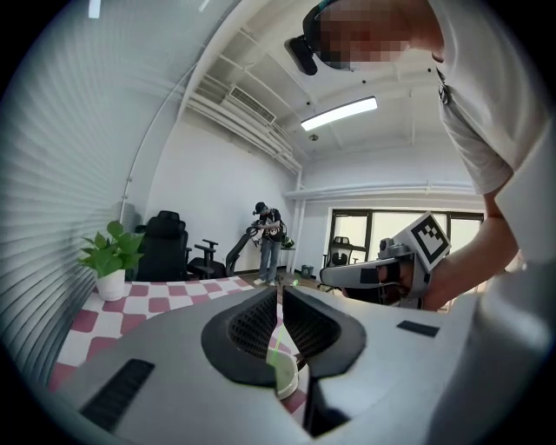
[INFO] which nearer the spot at column 199, row 291 or the spot at column 264, row 257: spot at column 199, row 291
[INFO] the spot at column 367, row 233 distance to camera (cm): 266
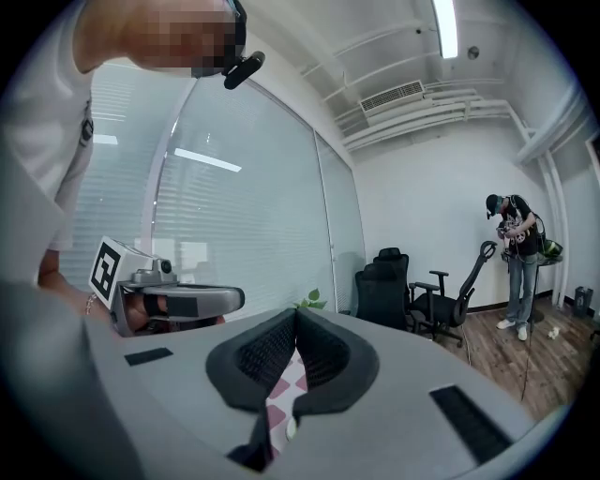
[INFO] which nearer the spot at column 412, row 140 or the spot at column 314, row 152: spot at column 314, row 152
[INFO] the spot at column 389, row 266 distance to camera (cm): 114
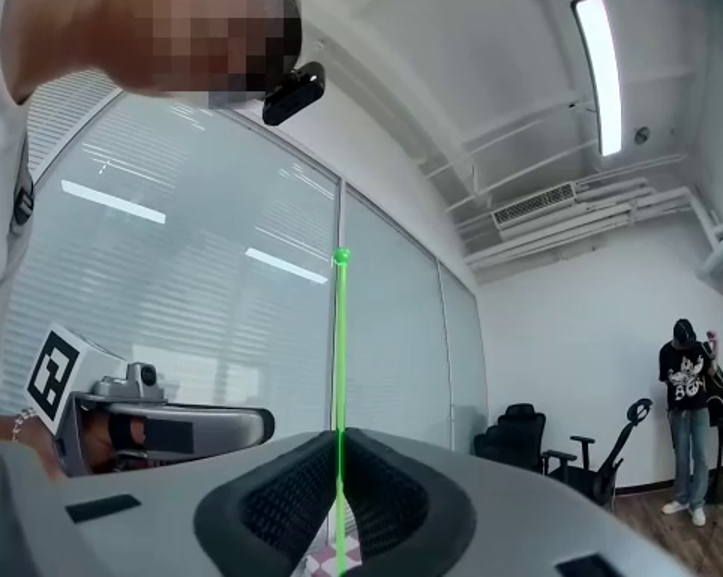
[INFO] which nearer the spot at column 533, row 173 or the spot at column 402, row 303: spot at column 402, row 303
[INFO] the spot at column 440, row 186 distance to camera (cm): 247
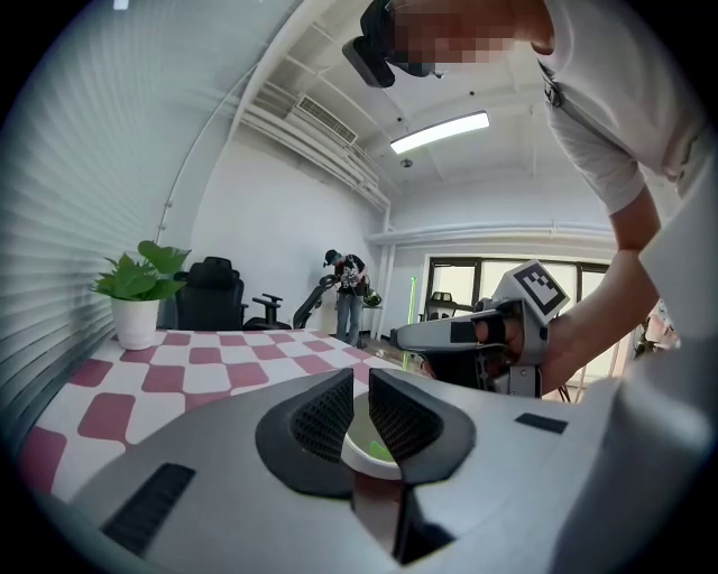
[INFO] which nearer the spot at column 476, row 151 or the black office chair at column 211, row 294: black office chair at column 211, row 294
[INFO] the spot at column 451, row 227 distance to camera (cm): 225
